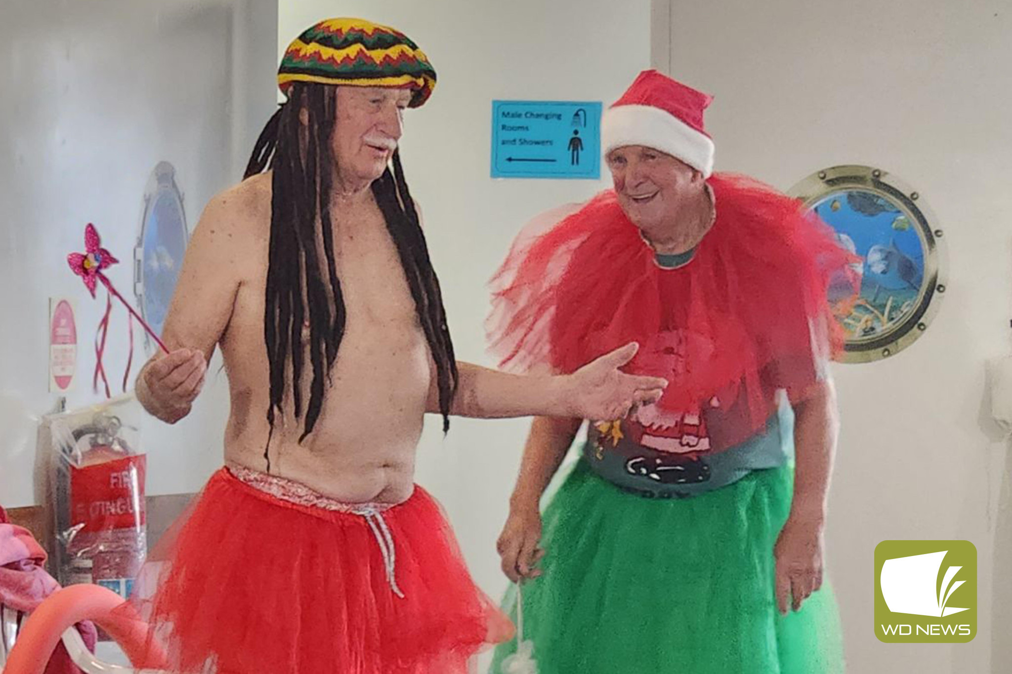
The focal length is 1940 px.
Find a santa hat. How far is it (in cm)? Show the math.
Pixel: (661, 120)
Edge pixels: (614, 103), (712, 140)
Size in the image = sqrt((712 - 614)**2 + (140 - 103)**2) = 105 px
Physical size ~ 21.2 cm
Distance from the camera = focal length * physical size / size in the image = 1940 * 21.2 / 105 = 391.7 cm
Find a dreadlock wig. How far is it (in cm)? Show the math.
Pixel: (312, 210)
Edge pixels: (300, 441), (342, 19)
Size in the image = sqrt((342 - 300)**2 + (441 - 19)**2) = 424 px
Physical size ~ 77.6 cm
Distance from the camera = focal length * physical size / size in the image = 1940 * 77.6 / 424 = 355.1 cm
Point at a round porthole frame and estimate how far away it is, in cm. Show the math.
Pixel: (929, 250)
Edge pixels: (858, 165), (911, 342)
Size in the image = sqrt((911 - 858)**2 + (342 - 165)**2) = 185 px
Physical size ~ 40.7 cm
Distance from the camera = focal length * physical size / size in the image = 1940 * 40.7 / 185 = 426.8 cm
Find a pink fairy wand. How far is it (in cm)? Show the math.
Pixel: (91, 277)
Edge pixels: (89, 222), (125, 388)
Size in the image = sqrt((125 - 89)**2 + (388 - 222)**2) = 170 px
Physical size ~ 32.6 cm
Distance from the camera = focal length * physical size / size in the image = 1940 * 32.6 / 170 = 372.0 cm
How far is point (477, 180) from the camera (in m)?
4.006
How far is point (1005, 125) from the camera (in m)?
4.304
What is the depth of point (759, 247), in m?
3.943
